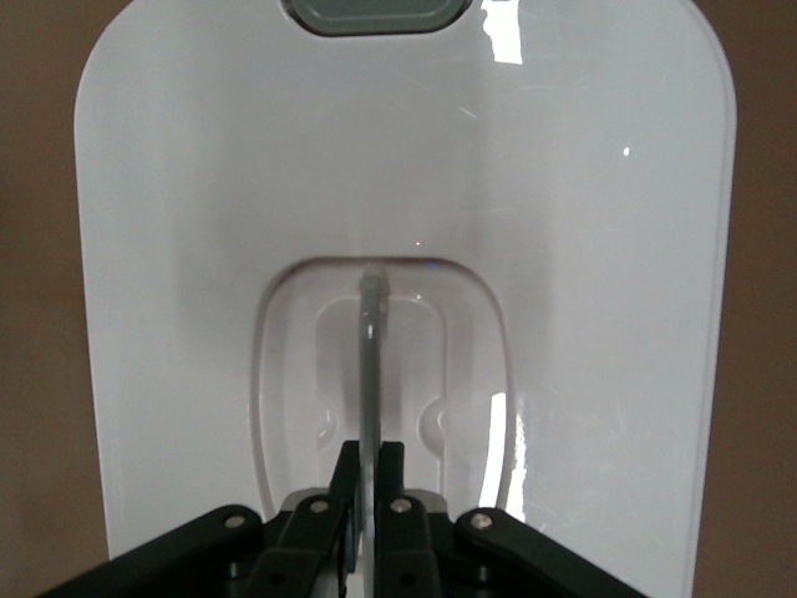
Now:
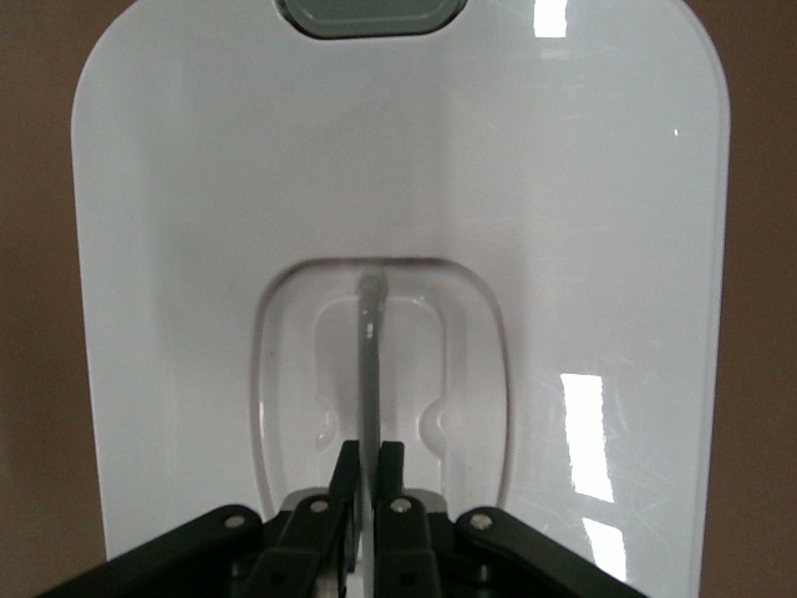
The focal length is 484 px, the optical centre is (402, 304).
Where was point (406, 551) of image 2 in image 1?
on the gripper
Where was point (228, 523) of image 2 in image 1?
on the gripper
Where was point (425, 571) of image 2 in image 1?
on the gripper
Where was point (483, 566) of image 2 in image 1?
on the gripper
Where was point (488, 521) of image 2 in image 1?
on the gripper
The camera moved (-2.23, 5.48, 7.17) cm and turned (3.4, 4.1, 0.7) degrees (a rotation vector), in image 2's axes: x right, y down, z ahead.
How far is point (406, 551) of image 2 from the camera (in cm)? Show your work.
Match in image 1: it moves with the camera, so can't triangulate
Estimated depth ≈ 9.4 cm
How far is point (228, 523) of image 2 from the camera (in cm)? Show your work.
Match in image 1: it moves with the camera, so can't triangulate
Estimated depth ≈ 10.9 cm
